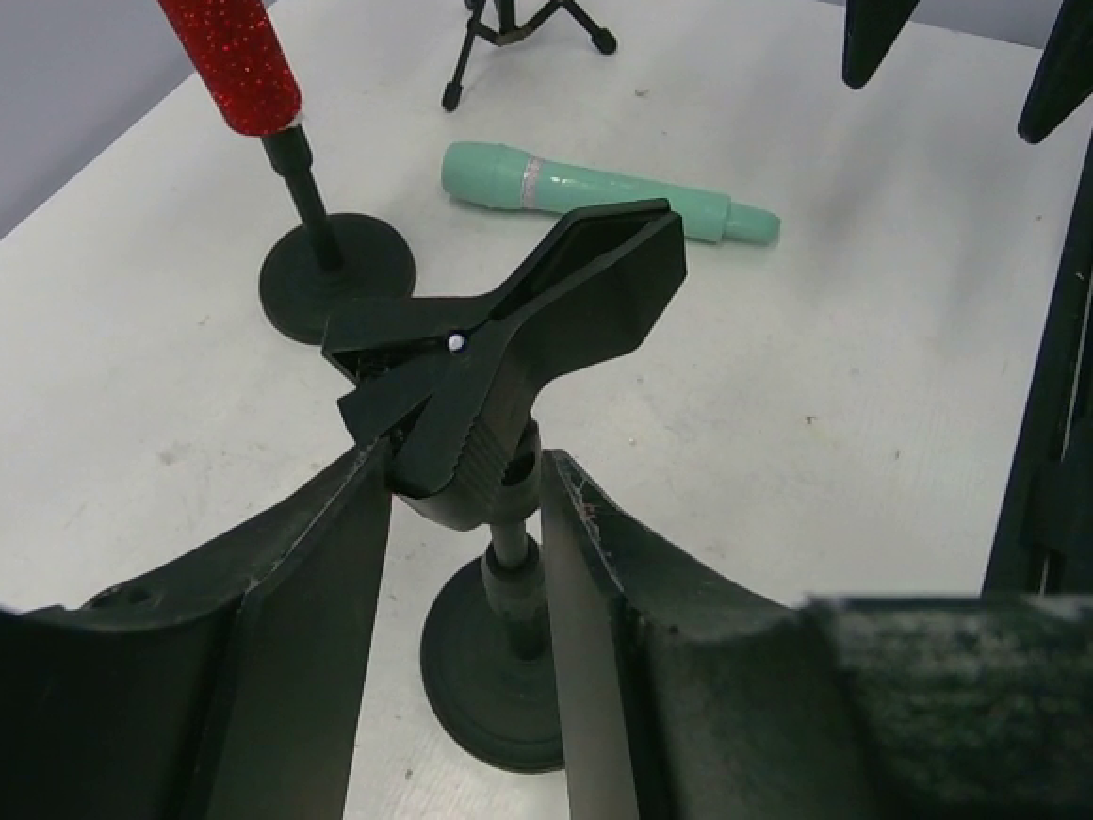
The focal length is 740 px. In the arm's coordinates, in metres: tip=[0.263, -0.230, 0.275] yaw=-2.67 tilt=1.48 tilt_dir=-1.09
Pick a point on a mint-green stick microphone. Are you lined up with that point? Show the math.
Mint-green stick microphone: at (500, 178)
Going straight down, the gripper lands at: (461, 461)
Error right in the picture ≈ -0.010 m, after correcting for the viewing angle (in raw pixels, the point is right of the landing spot)
Error up in the picture ≈ 0.333 m
Picture right, in the arm's axes = (cos(yaw), sin(yaw)) = (cos(-2.67), sin(-2.67)) = (-0.891, -0.454)
Picture up, in the arm's axes = (-sin(yaw), cos(yaw)) = (0.454, -0.891)
Move = error right · picture right + error up · picture up = -0.010 · (-0.891, -0.454) + 0.333 · (0.454, -0.891) = (0.160, -0.292) m
Target = tip + move = (0.263, -0.230) + (0.160, -0.292) = (0.423, -0.522) m
Distance to move = √(0.160² + (-0.292)²) = 0.333 m
Lined up (within 0.02 m)? 0.333 ≥ 0.02, so no
